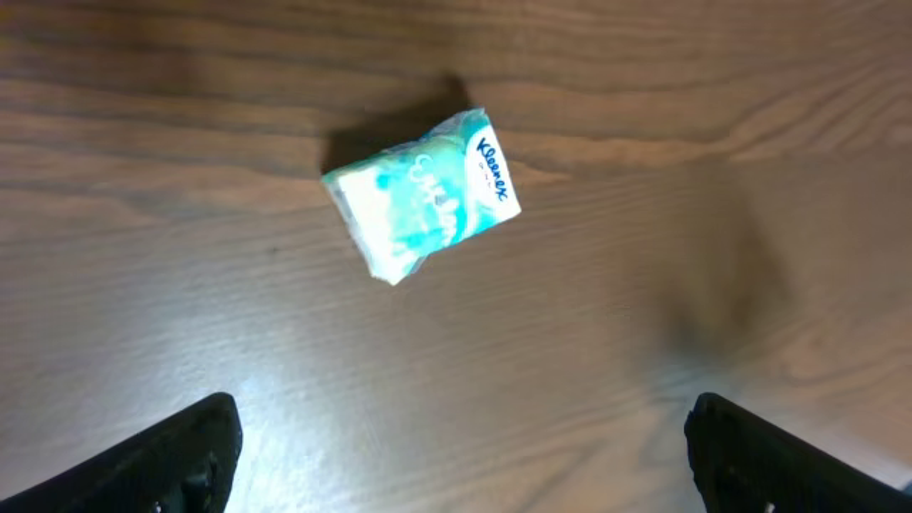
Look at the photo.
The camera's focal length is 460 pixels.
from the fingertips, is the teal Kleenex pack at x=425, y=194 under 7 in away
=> yes
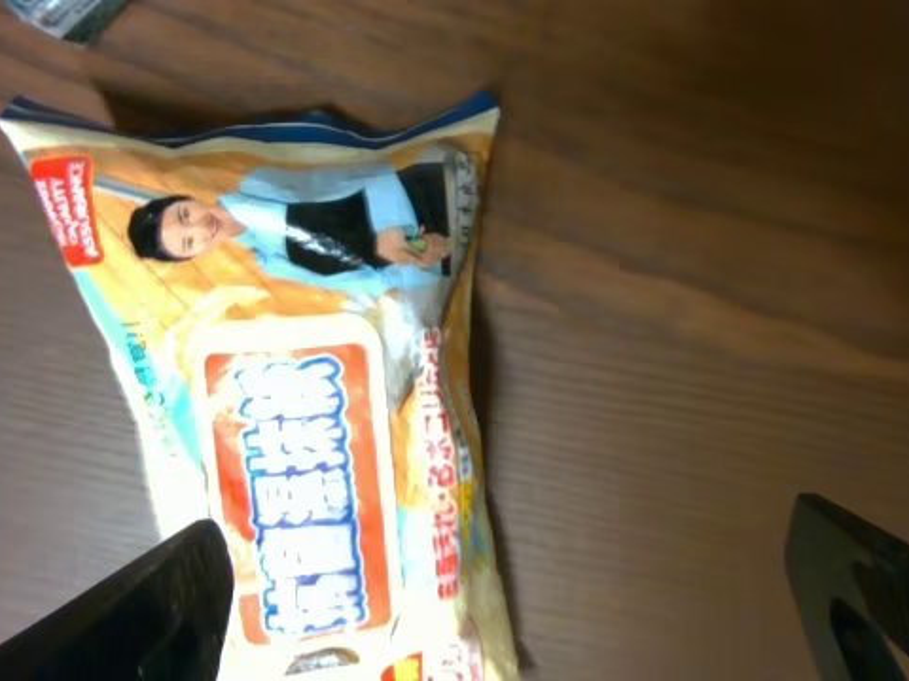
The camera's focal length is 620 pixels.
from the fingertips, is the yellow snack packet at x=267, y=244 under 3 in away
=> no
